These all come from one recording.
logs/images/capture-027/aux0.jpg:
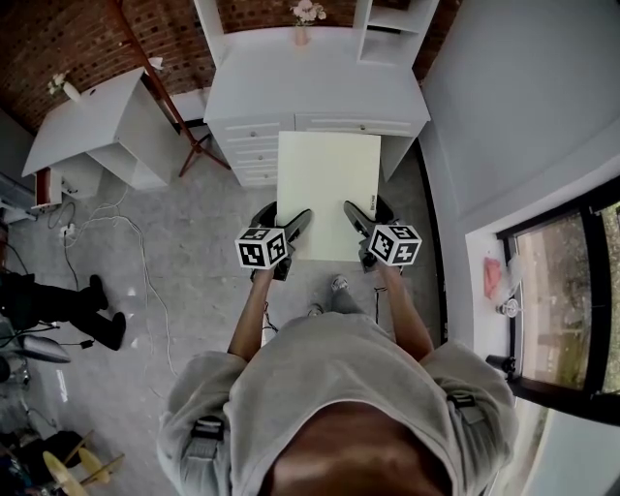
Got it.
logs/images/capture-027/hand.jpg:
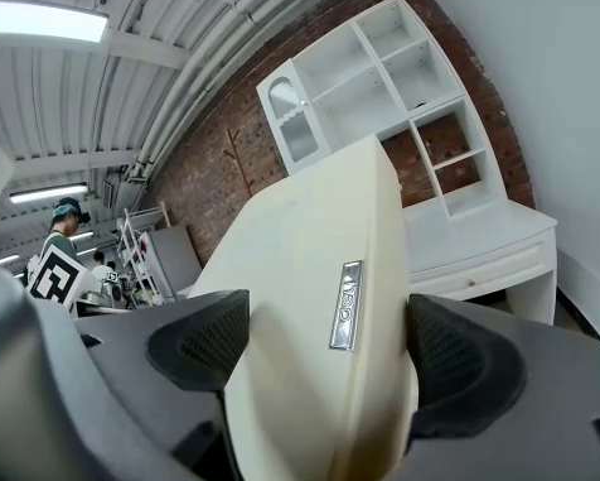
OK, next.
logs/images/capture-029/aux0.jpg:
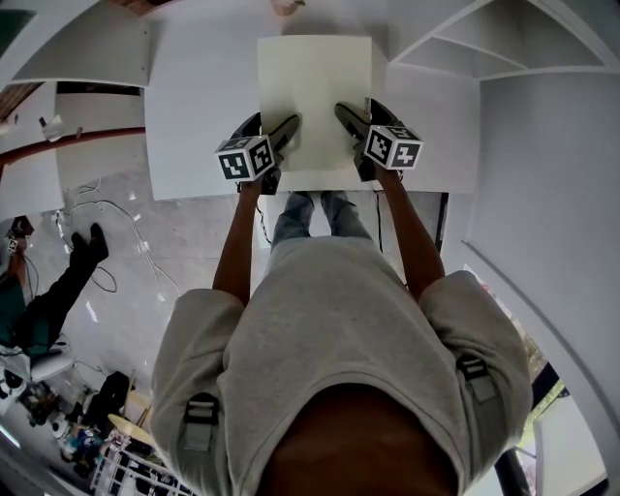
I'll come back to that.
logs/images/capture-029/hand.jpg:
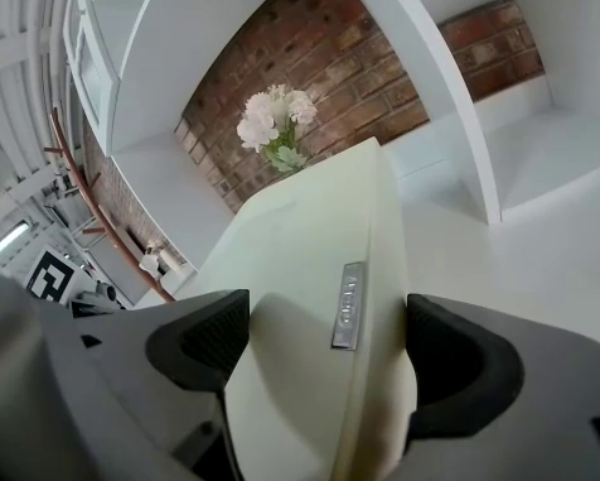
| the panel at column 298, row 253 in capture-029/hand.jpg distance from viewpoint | 10.5 centimeters |
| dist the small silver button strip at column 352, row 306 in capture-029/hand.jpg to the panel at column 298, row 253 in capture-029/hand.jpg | 4.5 centimeters |
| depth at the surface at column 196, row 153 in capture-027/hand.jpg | 205.0 centimeters |
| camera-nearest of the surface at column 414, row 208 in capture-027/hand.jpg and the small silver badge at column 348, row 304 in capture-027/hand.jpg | The small silver badge at column 348, row 304 in capture-027/hand.jpg |
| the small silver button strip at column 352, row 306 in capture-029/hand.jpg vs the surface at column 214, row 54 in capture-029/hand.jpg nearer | The small silver button strip at column 352, row 306 in capture-029/hand.jpg |
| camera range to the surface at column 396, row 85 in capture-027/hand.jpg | 76.4 centimeters |
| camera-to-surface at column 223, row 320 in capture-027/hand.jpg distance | 7.8 centimeters |
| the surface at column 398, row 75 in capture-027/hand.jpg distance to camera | 72.9 centimeters |
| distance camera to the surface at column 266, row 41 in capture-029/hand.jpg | 32.9 centimeters |
